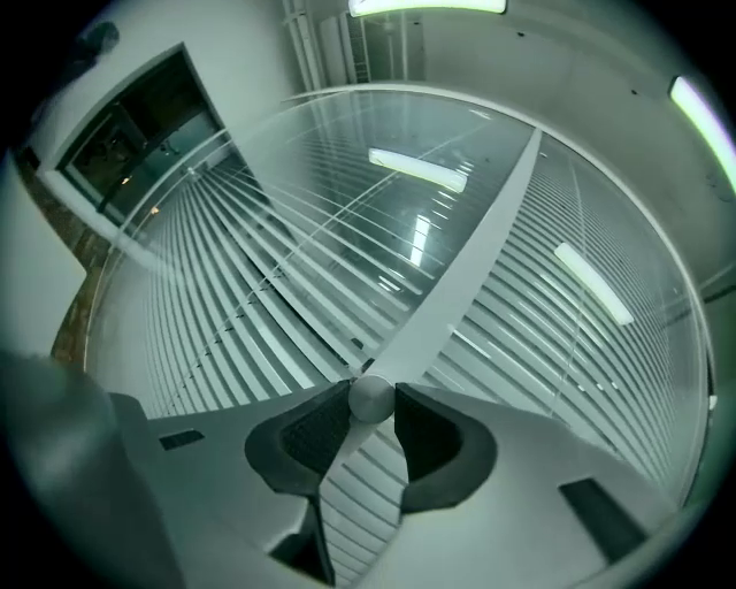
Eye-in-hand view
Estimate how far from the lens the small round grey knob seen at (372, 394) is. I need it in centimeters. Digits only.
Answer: 10.3
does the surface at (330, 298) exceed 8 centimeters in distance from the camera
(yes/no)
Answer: yes
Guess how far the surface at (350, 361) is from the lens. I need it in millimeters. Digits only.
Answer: 152
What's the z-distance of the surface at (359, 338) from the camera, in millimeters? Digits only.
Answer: 160
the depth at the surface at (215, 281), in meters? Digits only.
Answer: 0.206
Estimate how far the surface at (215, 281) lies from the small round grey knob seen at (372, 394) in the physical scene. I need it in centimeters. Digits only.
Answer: 26.4
